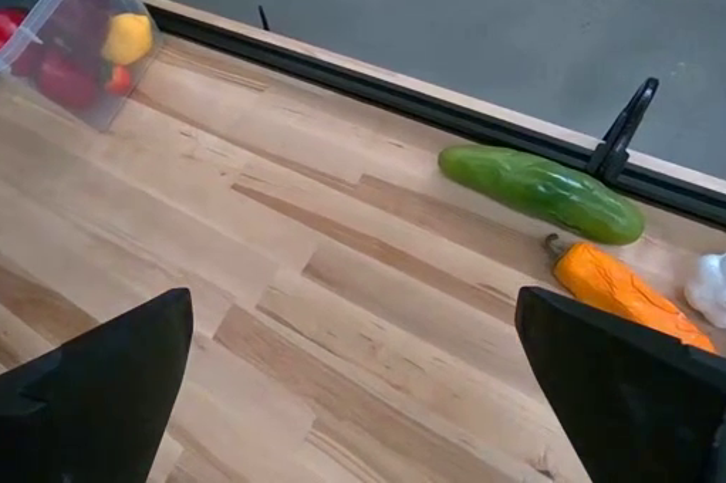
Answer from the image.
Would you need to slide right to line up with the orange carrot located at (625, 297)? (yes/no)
yes
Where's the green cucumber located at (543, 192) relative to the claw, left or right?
The lateral correction needed for the green cucumber located at (543, 192) is to the right.
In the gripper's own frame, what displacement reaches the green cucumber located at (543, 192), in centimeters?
In the end effector's own frame, reaching the green cucumber located at (543, 192) takes a move of 16.5 centimeters to the right, 4.6 centimeters down and 25.4 centimeters forward.
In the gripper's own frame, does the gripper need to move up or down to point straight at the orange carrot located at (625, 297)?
For pointing at the orange carrot located at (625, 297), the required vertical shift in the tool frame is down.
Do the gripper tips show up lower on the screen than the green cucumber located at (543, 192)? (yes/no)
Yes.
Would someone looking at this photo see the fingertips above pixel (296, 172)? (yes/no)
No.
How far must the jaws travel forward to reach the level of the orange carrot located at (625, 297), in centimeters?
The forward offset of the orange carrot located at (625, 297) from the gripper's fingertips along the approach axis is 19.5 centimeters.
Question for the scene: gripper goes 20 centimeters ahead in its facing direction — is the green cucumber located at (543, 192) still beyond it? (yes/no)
yes
